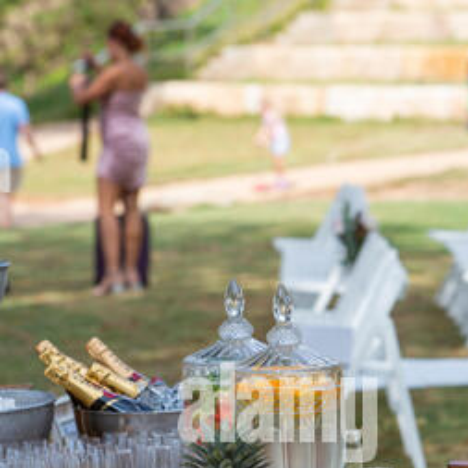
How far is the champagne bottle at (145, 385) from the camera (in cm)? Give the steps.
Edge pixels: (86, 349), (181, 405)
Actual span ≈ 23.3 cm
Apparent span = √((181 − 86)² + (405 − 349)²) = 110 px
Focal length ≈ 2800 px
Distance from the camera = focal length × actual span ÷ apparent span = 2800 × 23.3 ÷ 110 = 593.1 cm
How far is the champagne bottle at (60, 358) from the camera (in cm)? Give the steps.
Edge pixels: (36, 344), (85, 377)
Actual span ≈ 12.2 cm
Apparent span = √((85 − 36)² + (377 − 344)²) = 59 px
Distance from the camera = focal length × actual span ÷ apparent span = 2800 × 12.2 ÷ 59 = 579.0 cm
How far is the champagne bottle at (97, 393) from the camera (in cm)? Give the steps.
Edge pixels: (44, 369), (138, 412)
Actual span ≈ 21.3 cm
Apparent span = √((138 − 44)² + (412 − 369)²) = 103 px
Distance from the camera = focal length × actual span ÷ apparent span = 2800 × 21.3 ÷ 103 = 579.0 cm
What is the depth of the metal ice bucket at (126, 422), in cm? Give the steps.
Edge pixels: (75, 421), (177, 426)
Actual span ≈ 21.0 cm
Apparent span = √((177 − 75)² + (426 − 421)²) = 102 px
Distance from the camera = focal length × actual span ÷ apparent span = 2800 × 21.0 ÷ 102 = 576.5 cm
